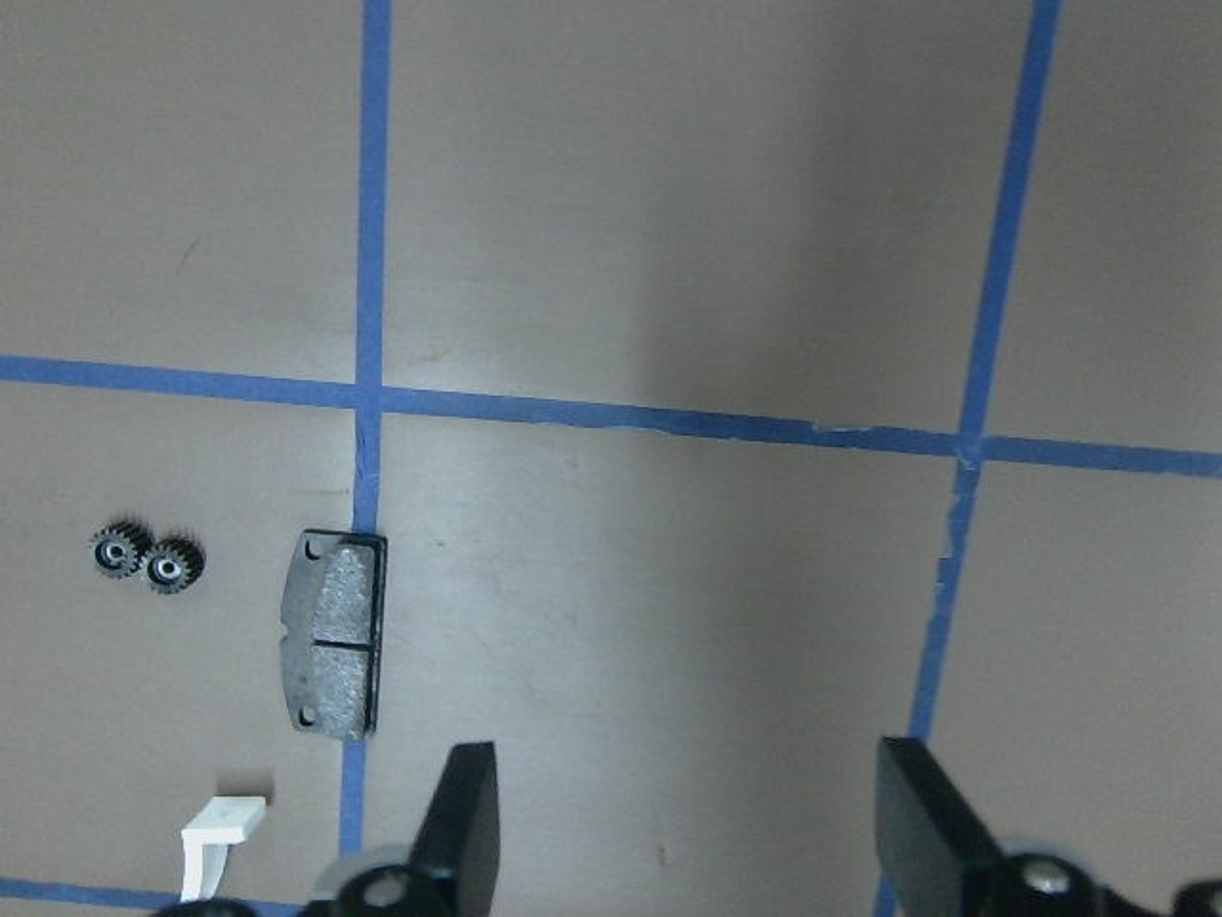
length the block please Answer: 9.0 centimetres
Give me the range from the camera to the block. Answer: 36.5 centimetres
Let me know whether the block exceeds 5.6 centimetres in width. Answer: nope
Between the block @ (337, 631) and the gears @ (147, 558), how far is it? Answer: 8.1 centimetres
